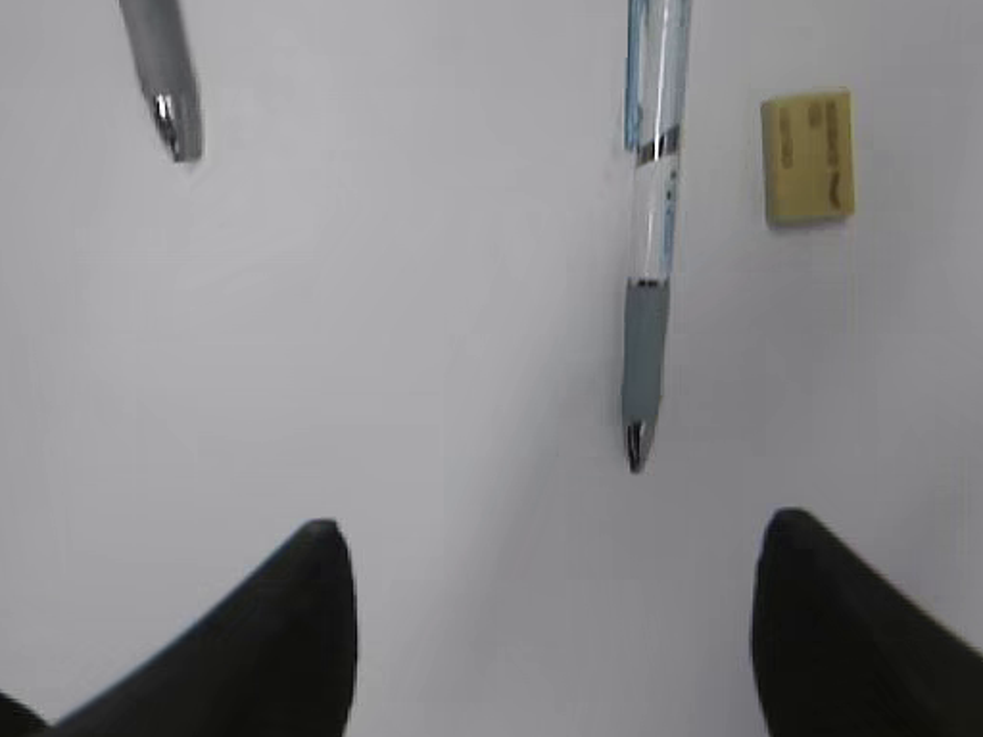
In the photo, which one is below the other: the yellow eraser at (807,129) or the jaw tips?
The jaw tips
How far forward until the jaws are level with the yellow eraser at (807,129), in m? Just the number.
0.148
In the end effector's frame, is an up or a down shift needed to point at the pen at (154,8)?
up
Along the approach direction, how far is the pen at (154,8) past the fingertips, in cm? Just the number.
14.8
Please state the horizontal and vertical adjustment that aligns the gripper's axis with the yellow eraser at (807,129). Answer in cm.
6.6 right, 3.4 up
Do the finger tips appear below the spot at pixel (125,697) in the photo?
No
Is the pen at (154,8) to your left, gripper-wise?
Yes
